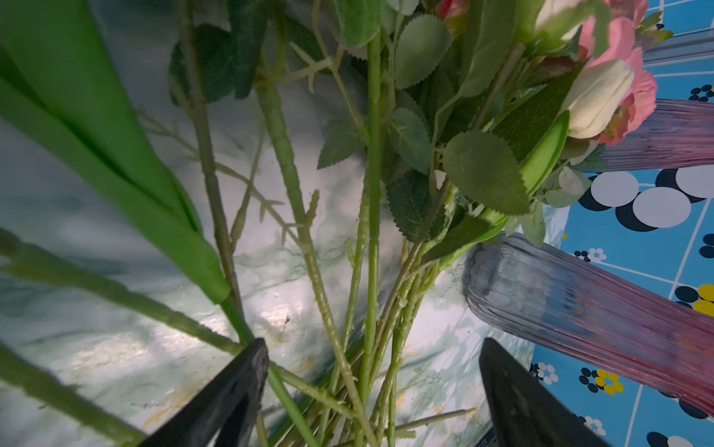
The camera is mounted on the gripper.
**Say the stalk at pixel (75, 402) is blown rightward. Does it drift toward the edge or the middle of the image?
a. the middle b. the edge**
a

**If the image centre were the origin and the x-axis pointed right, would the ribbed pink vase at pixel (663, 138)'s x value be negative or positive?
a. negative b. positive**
b

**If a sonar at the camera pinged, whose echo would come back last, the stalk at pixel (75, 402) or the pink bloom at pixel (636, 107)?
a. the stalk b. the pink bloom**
b

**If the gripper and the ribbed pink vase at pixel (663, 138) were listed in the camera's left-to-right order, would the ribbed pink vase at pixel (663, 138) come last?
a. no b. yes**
b

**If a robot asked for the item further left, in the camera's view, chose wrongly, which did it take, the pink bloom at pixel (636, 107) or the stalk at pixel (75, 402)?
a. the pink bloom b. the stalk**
a

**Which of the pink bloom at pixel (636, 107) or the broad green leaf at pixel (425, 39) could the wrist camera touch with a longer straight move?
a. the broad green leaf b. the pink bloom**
b

